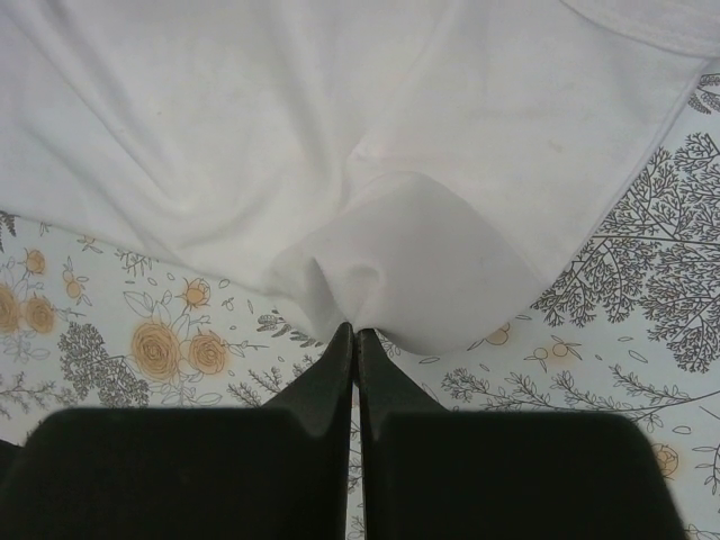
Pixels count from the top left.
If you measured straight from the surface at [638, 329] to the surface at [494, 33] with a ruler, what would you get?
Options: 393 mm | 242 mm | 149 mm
149 mm
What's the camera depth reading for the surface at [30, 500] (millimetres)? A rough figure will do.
30 mm
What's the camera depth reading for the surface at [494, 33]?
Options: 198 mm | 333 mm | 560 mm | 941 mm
198 mm
